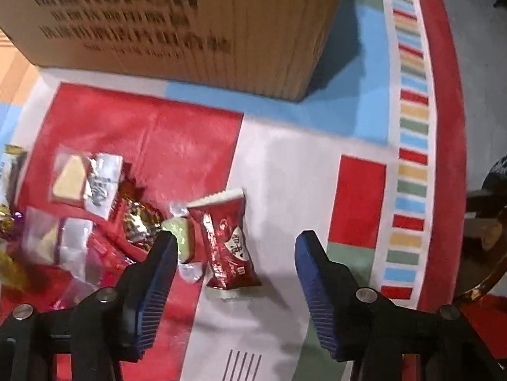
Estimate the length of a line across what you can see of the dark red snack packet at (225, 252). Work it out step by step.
Actual span: about 5.8 cm
Opposite edges: (214, 194), (232, 289)
Span in pixels = sqrt((232 - 214)^2 + (289 - 194)^2) = 97 px
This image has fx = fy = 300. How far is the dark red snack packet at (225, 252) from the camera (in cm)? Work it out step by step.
Distance from the camera = focal length * actual span / span in pixels = 300 * 5.8 / 97 = 17.9 cm
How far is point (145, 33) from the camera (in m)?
0.155
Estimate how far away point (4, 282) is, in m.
0.156
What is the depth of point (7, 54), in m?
0.232
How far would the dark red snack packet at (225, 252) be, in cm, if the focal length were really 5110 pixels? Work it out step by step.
Distance from the camera = focal length * actual span / span in pixels = 5110 * 5.8 / 97 = 305.5 cm
